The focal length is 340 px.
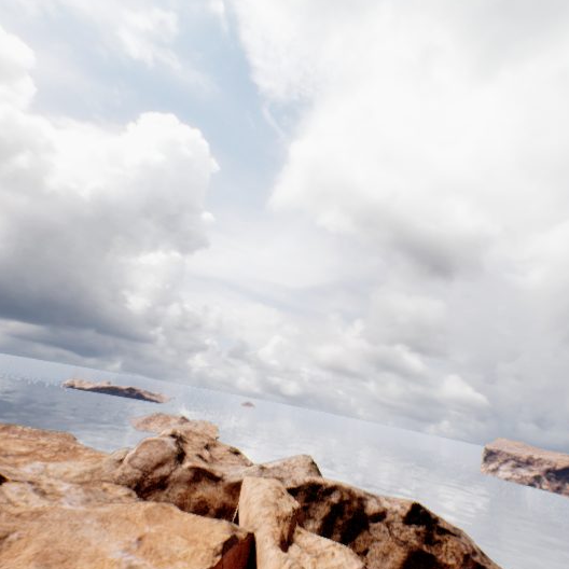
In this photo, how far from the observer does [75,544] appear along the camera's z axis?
71.2ft

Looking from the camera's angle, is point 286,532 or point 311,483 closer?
point 286,532

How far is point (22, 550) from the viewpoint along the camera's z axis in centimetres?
2020

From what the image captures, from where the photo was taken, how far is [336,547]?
94.6ft

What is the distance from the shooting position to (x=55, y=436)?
158ft

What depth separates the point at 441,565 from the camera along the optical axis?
1476 inches

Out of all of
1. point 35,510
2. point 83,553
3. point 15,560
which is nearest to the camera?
point 15,560

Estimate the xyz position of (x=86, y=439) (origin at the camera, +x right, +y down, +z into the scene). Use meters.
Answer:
(-44.24, 35.01, 80.18)

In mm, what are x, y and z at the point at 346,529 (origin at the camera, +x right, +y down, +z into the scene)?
(6834, 26947, 38991)

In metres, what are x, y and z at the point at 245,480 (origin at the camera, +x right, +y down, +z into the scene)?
(-4.02, 20.41, 36.90)

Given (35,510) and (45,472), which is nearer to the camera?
(35,510)

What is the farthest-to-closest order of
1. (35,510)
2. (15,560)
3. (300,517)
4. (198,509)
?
(198,509) → (300,517) → (35,510) → (15,560)

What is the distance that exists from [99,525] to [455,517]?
79.2 metres

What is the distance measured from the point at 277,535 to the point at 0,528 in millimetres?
18241

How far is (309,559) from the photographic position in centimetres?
2743

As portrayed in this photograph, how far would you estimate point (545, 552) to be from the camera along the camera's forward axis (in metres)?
65.0

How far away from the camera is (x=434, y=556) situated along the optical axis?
1491 inches

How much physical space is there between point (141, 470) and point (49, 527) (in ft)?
59.2

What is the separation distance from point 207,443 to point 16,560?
42.0m

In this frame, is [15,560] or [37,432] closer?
[15,560]

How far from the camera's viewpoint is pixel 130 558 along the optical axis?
20946mm

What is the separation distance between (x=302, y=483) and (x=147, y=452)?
18376mm

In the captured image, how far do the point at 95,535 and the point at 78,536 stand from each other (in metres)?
0.97
